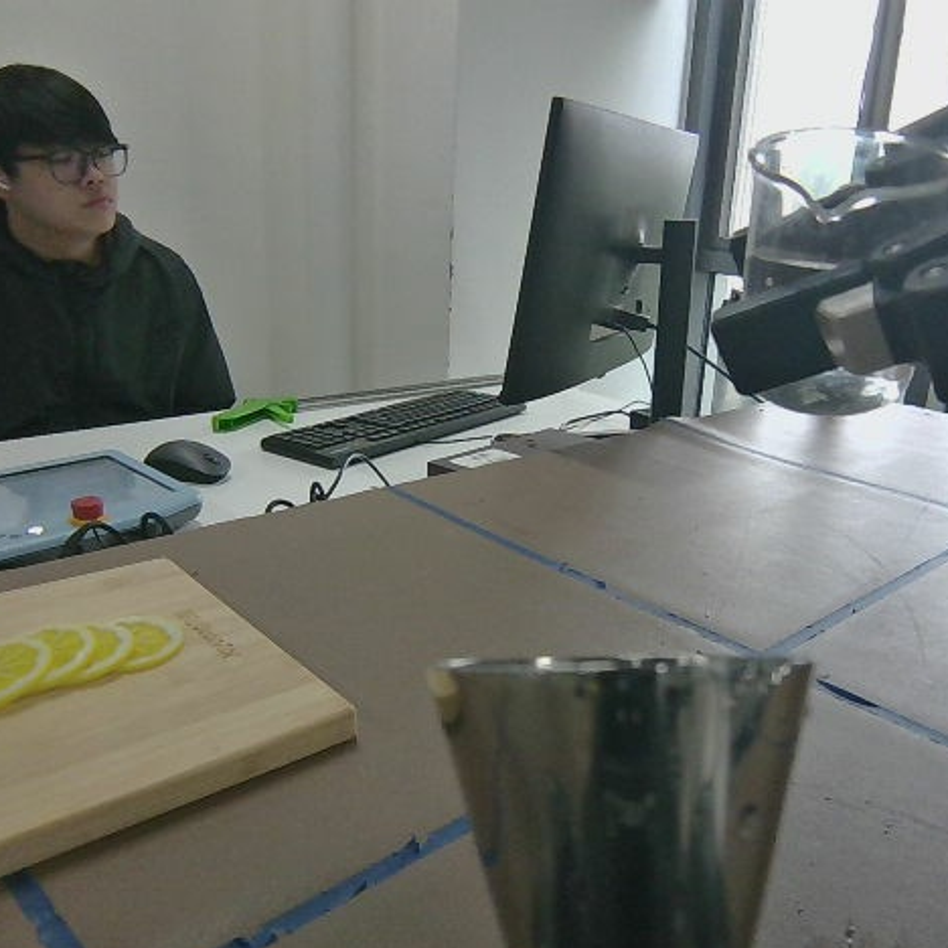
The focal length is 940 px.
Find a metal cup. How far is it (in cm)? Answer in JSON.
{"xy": [624, 780], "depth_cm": 14.5}
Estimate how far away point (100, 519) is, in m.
0.921
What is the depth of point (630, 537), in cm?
76.8
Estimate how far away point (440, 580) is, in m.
0.668
